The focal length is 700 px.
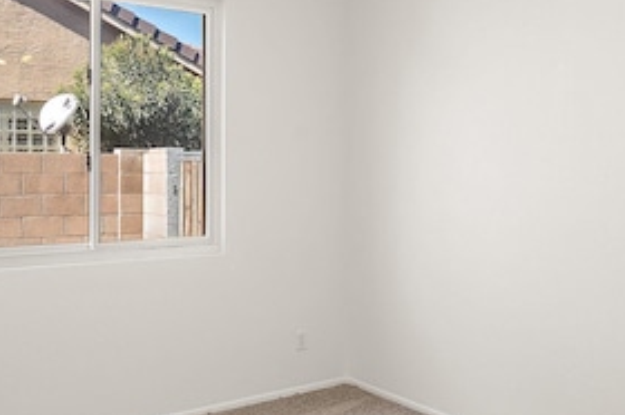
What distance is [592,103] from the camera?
10.3 feet

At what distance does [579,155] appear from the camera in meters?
3.19

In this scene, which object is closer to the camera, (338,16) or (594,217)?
(594,217)

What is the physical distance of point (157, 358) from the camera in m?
3.65

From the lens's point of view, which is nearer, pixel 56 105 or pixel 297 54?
pixel 56 105

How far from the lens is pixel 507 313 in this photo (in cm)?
351

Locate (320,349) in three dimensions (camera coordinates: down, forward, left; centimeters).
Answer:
(87, 434, -4)

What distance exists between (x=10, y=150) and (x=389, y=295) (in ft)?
7.34

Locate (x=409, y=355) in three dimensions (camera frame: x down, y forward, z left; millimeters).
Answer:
(842, 4053, -543)

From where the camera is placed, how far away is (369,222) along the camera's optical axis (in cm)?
427

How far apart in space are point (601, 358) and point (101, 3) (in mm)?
2892

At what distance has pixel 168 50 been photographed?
3775mm

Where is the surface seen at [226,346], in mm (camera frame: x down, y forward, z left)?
(776, 3915, 486)

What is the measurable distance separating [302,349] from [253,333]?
0.38 m

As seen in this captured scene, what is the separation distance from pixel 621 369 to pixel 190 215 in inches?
88.5

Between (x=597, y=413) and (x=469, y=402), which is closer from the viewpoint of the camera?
(x=597, y=413)

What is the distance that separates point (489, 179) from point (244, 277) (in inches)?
56.7

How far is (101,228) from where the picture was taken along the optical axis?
3561 mm

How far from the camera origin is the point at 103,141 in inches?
140

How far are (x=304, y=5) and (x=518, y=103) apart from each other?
57.1 inches

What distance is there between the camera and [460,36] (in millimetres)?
3691
